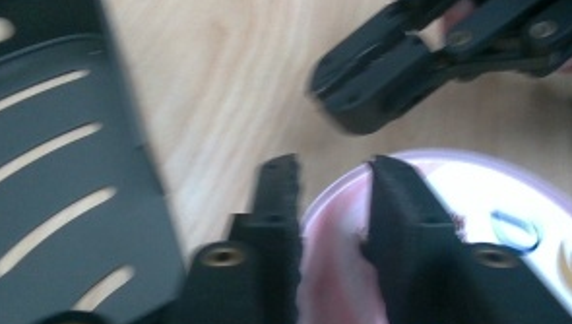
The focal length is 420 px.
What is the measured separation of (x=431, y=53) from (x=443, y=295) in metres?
0.09

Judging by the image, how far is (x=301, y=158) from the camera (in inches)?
8.25

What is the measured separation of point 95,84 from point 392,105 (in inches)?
6.45

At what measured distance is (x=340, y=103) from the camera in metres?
0.14

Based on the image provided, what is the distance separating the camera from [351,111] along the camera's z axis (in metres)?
0.14

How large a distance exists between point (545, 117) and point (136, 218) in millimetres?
219

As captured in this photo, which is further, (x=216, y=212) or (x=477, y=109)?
(x=477, y=109)

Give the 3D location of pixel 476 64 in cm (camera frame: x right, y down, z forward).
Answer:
(5.9, -3.0, 13.0)

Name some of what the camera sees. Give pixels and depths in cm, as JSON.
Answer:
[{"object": "jar lid", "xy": [553, 237], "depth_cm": 11.3}]

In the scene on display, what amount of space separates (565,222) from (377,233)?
0.217 ft

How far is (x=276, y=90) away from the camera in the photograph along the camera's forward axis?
234mm

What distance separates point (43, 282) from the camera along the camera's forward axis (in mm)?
171

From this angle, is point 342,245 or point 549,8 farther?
point 549,8

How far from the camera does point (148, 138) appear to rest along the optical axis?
0.697 feet

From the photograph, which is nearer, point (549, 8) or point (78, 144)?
point (549, 8)

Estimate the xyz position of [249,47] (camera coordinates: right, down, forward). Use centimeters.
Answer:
(-2.2, -6.7, 25.2)

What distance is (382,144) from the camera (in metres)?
0.21

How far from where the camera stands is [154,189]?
0.20m
